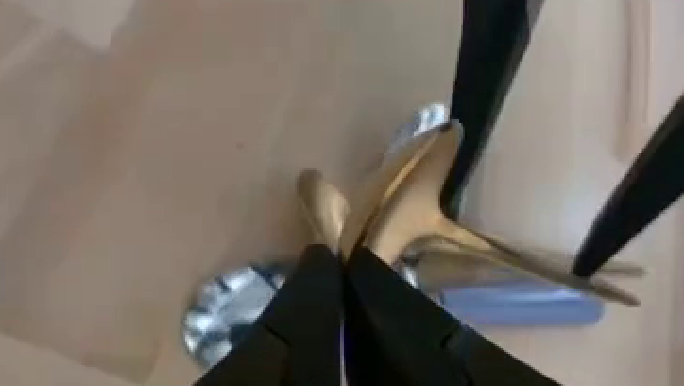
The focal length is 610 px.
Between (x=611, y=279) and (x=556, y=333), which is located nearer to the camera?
(x=556, y=333)

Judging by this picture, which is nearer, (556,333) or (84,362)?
(84,362)

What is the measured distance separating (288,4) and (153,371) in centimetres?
12.4

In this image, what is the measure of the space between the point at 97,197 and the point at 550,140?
187mm

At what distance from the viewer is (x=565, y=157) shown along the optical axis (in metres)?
0.27

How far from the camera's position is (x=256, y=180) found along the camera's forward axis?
18.2cm

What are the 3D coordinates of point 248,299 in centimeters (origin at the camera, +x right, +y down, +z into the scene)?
(-2.6, 2.9, 16.8)

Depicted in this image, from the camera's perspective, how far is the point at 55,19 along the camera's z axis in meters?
0.16

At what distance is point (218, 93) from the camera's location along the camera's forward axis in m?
0.18

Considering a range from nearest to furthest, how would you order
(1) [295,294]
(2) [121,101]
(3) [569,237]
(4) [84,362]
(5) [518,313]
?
(1) [295,294] < (4) [84,362] < (2) [121,101] < (5) [518,313] < (3) [569,237]

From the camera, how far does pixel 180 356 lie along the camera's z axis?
15.7 centimetres

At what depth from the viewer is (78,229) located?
150 mm

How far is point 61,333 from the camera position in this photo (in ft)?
0.47

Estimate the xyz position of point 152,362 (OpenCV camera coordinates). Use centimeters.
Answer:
(-4.8, 4.2, 15.3)

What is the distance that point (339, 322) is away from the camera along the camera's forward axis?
0.253 feet

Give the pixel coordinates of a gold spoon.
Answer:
(397, 207)

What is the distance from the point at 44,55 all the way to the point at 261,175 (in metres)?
0.07

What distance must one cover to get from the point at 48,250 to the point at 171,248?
3.1 cm
